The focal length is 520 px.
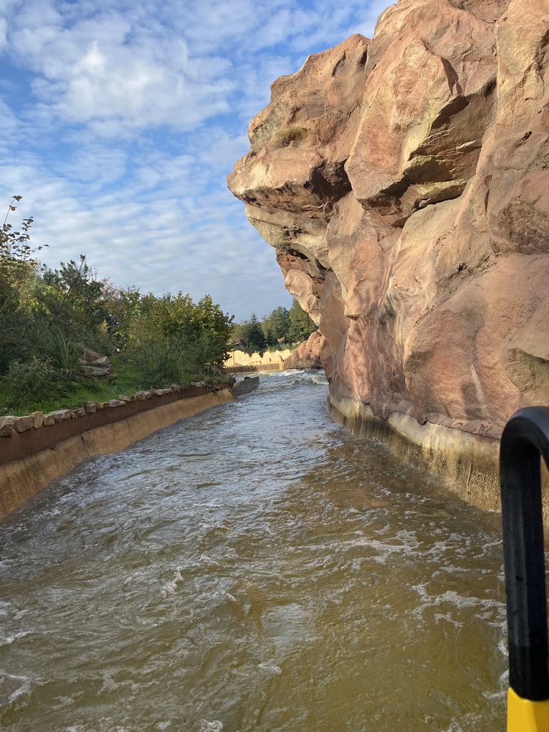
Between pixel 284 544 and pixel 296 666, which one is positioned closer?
pixel 296 666

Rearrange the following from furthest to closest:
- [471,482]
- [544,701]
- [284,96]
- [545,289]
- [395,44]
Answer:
[284,96] → [395,44] → [471,482] → [545,289] → [544,701]

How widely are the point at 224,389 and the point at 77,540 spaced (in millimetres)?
16700

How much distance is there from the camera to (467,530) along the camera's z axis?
16.5 feet

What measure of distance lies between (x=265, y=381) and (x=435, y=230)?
28117mm

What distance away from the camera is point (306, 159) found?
496 inches

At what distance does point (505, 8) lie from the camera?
715cm

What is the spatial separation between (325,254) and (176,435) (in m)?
6.53

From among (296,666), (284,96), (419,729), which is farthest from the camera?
(284,96)

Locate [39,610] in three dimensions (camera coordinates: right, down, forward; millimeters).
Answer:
(-1805, 1877, 4031)

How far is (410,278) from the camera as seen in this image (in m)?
7.70

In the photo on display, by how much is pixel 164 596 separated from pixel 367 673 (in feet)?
5.87

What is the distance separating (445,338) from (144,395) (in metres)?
8.93

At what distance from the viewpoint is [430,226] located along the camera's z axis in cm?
802

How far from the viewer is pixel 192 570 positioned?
4598mm

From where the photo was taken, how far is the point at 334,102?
1219 centimetres

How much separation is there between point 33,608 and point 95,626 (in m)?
0.69

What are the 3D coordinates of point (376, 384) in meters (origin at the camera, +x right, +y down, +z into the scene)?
(2.04, 0.38, 10.52)

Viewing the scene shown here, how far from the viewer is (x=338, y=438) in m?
11.2

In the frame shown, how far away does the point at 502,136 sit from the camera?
5.81 metres

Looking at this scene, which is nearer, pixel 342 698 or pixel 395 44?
pixel 342 698

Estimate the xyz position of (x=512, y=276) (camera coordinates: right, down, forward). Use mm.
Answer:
(2399, -906, 5293)

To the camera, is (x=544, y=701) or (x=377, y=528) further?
(x=377, y=528)
